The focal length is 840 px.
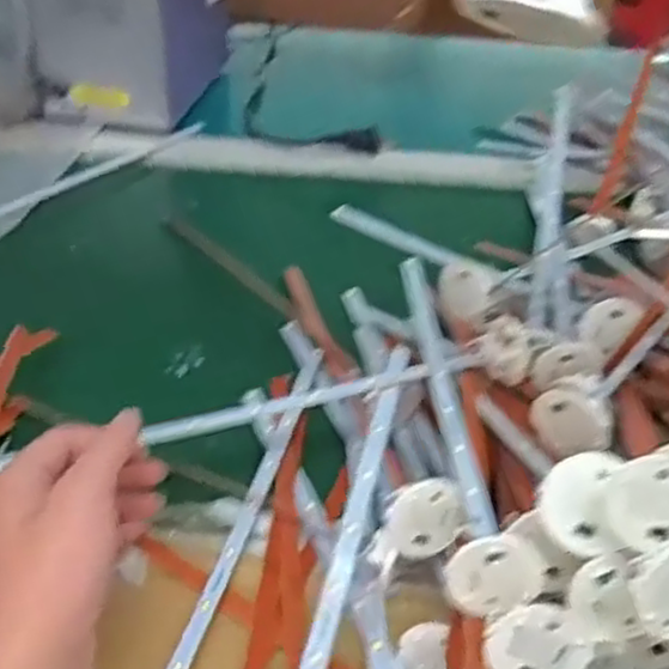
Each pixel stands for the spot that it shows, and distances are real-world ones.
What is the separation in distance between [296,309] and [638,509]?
0.319 m

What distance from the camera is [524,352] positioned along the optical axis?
0.481m

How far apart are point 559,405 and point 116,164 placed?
48.7 cm

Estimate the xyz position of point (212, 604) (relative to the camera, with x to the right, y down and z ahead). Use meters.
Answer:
(-0.057, 0.127, 0.396)

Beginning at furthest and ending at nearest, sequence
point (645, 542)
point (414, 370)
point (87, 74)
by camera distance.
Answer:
1. point (87, 74)
2. point (414, 370)
3. point (645, 542)

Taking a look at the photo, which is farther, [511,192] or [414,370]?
[511,192]

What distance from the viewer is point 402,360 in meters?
0.499

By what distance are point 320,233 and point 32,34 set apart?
0.331 metres

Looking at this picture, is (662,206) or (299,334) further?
(662,206)

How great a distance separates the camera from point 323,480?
477 millimetres

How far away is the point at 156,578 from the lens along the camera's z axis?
1.361ft

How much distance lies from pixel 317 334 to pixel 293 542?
0.545ft

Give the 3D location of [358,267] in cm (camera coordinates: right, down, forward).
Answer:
(1.9, -5.4, 67.5)

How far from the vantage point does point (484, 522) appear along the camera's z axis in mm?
365

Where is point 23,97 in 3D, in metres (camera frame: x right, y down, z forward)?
(-0.298, -0.227, 0.793)

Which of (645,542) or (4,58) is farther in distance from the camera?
(4,58)

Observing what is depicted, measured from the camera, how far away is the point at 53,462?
1.259 feet

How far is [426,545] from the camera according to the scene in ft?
1.293

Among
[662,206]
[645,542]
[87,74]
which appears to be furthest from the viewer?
[87,74]

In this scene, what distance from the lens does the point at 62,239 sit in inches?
27.21

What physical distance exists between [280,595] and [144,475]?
0.088 m

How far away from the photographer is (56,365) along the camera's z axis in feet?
2.258

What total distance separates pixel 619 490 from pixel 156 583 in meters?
0.225
